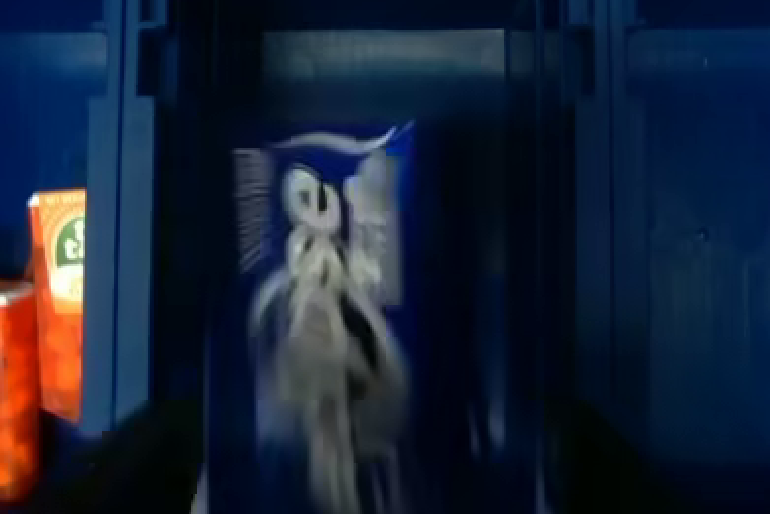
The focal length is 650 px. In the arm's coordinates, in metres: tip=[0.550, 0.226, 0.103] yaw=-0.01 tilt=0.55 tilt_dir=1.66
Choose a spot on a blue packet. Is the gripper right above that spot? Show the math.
Blue packet: pixel (323, 327)
Where the gripper would land: (399, 332)
Offset right in the image ≈ -0.018 m
Offset up in the image ≈ 0.001 m
Image right, in the arm's axes = (cos(yaw), sin(yaw)) = (cos(-0.01), sin(-0.01)) = (1.000, -0.010)
Image up, in the arm's axes = (-sin(yaw), cos(yaw)) = (0.010, 1.000)
Move = offset right × image right + offset up × image up = -0.018 × (1.000, -0.010) + 0.001 × (0.010, 1.000) = (-0.018, 0.001) m
New position = tip + move = (0.550, 0.226) + (-0.018, 0.001) = (0.532, 0.227) m
Length of the move = √((-0.018)² + 0.001²) = 0.018 m
Lined up (within 0.02 m)? 0.018 < 0.02, so yes
